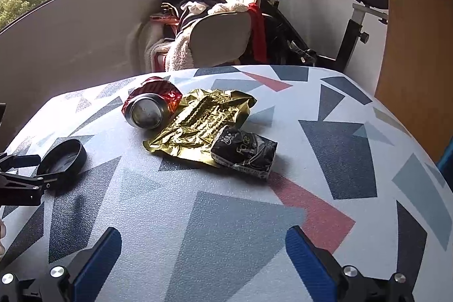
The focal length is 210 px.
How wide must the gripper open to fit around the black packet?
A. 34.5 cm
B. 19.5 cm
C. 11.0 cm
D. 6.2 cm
D.
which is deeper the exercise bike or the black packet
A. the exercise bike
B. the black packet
A.
